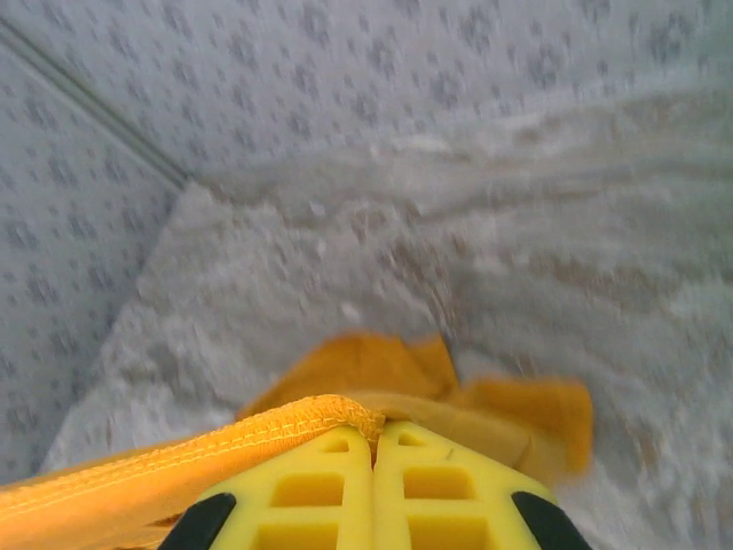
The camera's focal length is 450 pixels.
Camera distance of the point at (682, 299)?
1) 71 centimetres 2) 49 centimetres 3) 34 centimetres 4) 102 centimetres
3

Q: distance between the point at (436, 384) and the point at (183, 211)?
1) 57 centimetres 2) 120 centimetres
1

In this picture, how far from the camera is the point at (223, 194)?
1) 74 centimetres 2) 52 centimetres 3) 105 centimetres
1

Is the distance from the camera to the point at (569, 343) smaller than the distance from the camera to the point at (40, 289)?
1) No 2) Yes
2

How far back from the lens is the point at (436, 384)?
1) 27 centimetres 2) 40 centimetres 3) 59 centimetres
2

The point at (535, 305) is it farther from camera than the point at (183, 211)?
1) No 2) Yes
1

